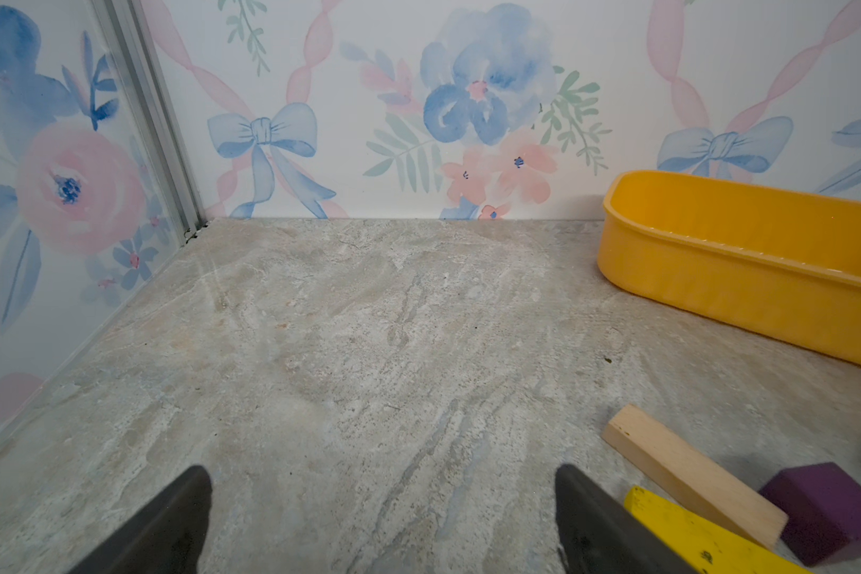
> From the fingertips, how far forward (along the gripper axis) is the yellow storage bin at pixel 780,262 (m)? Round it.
About 0.16 metres
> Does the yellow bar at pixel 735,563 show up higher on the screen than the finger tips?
No
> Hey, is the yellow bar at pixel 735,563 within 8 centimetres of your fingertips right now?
No
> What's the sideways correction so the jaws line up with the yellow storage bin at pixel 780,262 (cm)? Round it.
27 centimetres right
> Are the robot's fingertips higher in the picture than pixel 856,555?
Yes
